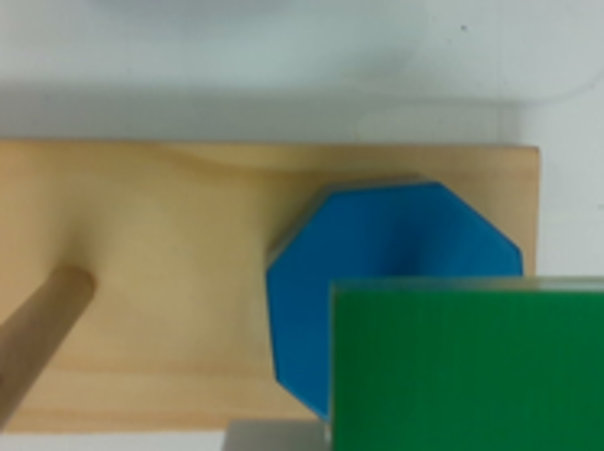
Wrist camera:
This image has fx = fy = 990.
- Compare point (556, 21) with point (404, 219): which one is closer to the camera?
- point (404, 219)
- If you measured straight from point (151, 251) to point (482, 254) with a ruler, what would you get? Write numbers in words.
- ten centimetres
- Point (189, 319) is how far from the camera? Write numbers in words.
- thirty centimetres
- Of point (482, 254) and point (543, 60), which sits deeper in the scene?
- point (543, 60)
- distance camera point (225, 14)
Write numbers in words.
- thirty-one centimetres
- distance camera point (151, 251)
Write numbers in words.
- thirty centimetres
